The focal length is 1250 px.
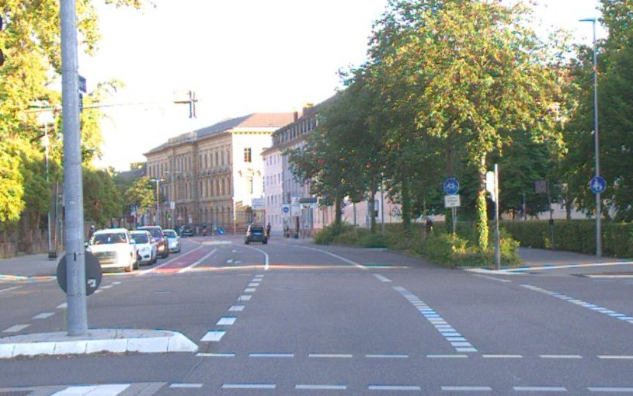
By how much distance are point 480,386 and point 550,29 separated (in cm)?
3126

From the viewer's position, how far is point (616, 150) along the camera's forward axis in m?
47.8

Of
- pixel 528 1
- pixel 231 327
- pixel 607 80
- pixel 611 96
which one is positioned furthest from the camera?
pixel 607 80

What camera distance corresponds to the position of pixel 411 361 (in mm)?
14320

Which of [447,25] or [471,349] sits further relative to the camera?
[447,25]

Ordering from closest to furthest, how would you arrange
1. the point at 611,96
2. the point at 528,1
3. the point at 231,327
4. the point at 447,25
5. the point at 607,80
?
the point at 231,327 < the point at 447,25 < the point at 528,1 < the point at 611,96 < the point at 607,80

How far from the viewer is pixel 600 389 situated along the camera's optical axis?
11783 mm

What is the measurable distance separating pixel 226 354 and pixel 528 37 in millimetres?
28531

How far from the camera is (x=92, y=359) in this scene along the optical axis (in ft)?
49.2

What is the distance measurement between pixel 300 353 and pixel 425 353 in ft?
4.93

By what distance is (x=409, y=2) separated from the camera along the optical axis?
50.3 metres

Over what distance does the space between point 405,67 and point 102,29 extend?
10.4 meters

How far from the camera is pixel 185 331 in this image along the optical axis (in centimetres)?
1866

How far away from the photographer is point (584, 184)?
2104 inches

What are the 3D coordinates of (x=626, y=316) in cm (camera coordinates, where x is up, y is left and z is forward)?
(-188, -515, 2067)

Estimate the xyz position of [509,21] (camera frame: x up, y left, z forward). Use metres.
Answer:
(5.80, -6.65, 43.18)

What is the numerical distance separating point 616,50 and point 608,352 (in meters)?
41.4

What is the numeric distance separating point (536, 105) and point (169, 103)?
1603 centimetres

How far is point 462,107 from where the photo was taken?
40.8 meters

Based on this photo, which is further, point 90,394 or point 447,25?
point 447,25

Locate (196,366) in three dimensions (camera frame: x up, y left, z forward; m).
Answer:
(-1.76, 1.31, 13.74)

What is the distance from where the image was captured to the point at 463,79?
4050 cm

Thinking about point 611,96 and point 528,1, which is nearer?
point 528,1
